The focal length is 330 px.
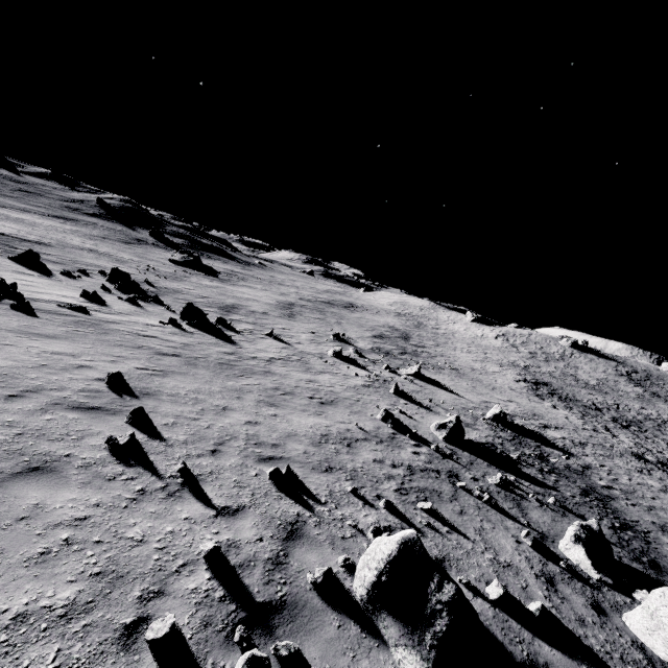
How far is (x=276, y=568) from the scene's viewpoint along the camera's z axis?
4.91 meters

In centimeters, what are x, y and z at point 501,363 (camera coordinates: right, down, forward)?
(2525, 448, 5034)

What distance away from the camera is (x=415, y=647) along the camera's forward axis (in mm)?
4207

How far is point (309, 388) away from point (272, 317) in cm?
2037

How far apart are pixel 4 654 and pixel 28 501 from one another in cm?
208

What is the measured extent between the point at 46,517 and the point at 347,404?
1191 cm

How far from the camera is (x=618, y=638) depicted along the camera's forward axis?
6.59 meters

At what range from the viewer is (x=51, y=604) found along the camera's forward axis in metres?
3.39

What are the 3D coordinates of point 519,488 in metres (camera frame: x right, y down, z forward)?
(7.10, 5.94, 12.80)

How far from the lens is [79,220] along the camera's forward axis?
71.4 meters

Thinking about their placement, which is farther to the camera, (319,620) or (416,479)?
(416,479)

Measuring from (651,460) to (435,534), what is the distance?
2789 centimetres

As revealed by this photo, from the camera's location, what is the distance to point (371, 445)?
38.4ft

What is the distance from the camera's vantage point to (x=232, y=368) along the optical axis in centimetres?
1476

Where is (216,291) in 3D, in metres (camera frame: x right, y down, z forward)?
(-14.18, -5.11, 40.34)

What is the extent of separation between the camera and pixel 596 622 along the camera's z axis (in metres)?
6.81

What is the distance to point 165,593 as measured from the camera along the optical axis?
394cm

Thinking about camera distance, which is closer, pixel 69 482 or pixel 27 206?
pixel 69 482

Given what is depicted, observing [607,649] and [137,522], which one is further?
[607,649]

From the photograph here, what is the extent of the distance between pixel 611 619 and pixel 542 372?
52.0 metres

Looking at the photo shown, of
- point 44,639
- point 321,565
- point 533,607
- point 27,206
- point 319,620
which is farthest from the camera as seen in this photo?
point 27,206

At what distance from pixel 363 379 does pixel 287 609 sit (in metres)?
17.3

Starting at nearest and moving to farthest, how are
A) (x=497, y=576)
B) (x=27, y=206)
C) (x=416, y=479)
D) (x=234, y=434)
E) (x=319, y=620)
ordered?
1. (x=319, y=620)
2. (x=497, y=576)
3. (x=234, y=434)
4. (x=416, y=479)
5. (x=27, y=206)
